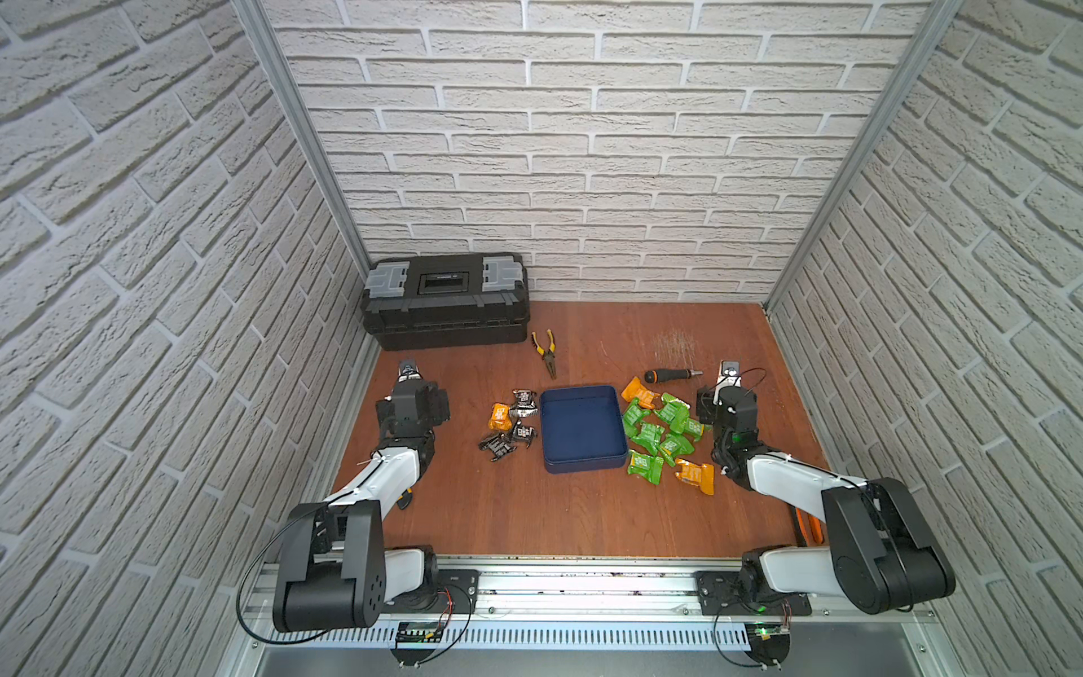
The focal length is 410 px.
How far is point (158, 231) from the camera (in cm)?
55.3
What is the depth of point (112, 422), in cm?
50.3
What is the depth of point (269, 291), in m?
0.78
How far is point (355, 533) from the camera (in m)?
0.43
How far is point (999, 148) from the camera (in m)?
0.62
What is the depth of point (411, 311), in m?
0.99
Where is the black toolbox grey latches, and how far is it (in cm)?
(456, 299), 99.9 cm
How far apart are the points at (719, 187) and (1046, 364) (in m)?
0.65
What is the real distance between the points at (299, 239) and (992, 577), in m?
1.38
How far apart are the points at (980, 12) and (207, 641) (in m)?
1.60
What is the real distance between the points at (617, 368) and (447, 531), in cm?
55.9
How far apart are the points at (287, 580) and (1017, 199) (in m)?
1.06
